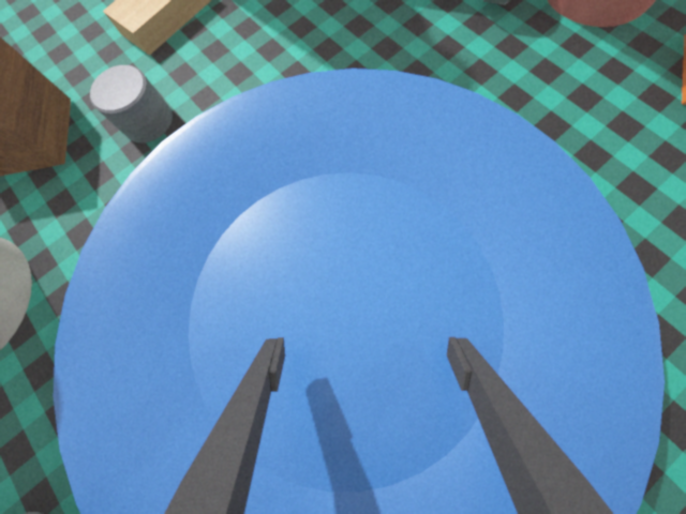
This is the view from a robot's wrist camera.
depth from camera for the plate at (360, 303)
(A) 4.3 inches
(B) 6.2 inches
B
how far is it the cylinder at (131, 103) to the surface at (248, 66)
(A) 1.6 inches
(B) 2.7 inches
B
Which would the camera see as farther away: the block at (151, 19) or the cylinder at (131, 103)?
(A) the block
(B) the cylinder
A
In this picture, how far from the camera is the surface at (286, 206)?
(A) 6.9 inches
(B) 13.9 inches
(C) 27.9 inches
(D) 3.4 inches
A
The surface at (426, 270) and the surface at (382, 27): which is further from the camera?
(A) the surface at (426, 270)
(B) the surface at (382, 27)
B
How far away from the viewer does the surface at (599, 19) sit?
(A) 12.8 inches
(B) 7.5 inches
B
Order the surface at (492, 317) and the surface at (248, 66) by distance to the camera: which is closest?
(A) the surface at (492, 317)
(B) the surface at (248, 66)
A
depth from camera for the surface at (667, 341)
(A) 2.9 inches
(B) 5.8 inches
B
